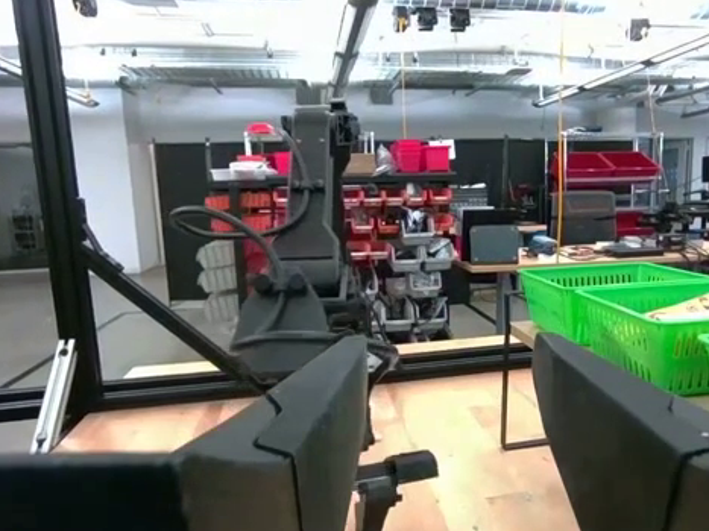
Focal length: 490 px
For this image, determine the depth of point [275, 193].
2.54 meters

Point [421, 298] is it farther from camera than point [23, 29]? Reply YES or NO.
YES

Depth to point [119, 81], please.
4.92 meters

